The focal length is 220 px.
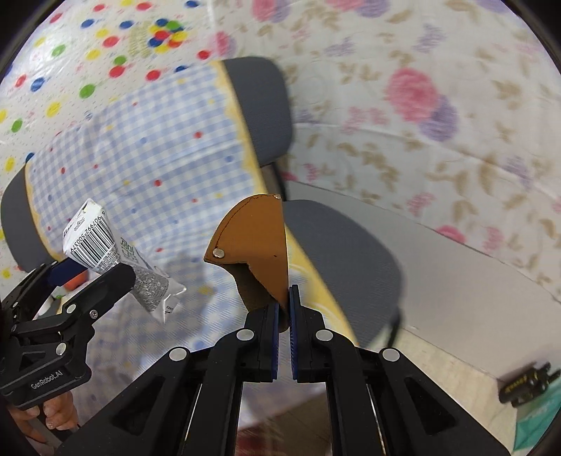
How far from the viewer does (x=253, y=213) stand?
12.8 cm

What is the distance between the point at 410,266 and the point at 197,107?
2.082 feet

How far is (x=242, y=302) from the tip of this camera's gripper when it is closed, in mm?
155

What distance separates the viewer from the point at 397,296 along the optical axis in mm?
246

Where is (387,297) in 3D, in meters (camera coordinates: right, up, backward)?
(0.132, -0.074, -0.244)

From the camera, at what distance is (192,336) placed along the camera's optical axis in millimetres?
228

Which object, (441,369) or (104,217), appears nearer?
(104,217)

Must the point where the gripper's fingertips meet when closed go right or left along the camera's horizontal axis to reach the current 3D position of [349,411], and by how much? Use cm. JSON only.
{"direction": "right", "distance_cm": 1.6}

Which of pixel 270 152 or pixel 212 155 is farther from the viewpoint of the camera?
pixel 270 152

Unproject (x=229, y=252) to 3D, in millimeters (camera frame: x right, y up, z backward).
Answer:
(-31, -8, -122)

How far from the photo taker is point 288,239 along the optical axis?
35.5 cm

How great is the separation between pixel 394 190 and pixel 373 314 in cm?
32.1

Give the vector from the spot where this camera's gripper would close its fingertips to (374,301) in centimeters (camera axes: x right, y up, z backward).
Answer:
(11.1, -4.0, -11.2)

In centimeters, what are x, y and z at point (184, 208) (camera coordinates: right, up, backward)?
(-21.7, 6.6, -44.1)

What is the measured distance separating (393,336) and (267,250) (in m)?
0.284

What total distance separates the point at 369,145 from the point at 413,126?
11.7 cm

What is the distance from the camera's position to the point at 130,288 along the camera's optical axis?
10.6cm

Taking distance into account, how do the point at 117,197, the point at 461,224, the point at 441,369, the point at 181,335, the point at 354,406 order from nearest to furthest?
1. the point at 354,406
2. the point at 181,335
3. the point at 461,224
4. the point at 117,197
5. the point at 441,369

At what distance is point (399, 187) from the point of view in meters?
0.421

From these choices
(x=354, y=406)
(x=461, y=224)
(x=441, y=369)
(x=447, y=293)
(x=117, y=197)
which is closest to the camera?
(x=354, y=406)

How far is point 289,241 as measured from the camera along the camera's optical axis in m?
0.351

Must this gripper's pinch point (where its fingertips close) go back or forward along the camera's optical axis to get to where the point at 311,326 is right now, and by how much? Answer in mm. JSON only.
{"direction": "back", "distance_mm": 42}

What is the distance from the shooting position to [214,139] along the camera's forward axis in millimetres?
396

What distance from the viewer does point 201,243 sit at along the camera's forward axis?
394 millimetres

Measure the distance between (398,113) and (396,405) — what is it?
455mm

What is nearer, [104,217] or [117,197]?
[104,217]

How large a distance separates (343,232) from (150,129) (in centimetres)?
43.0
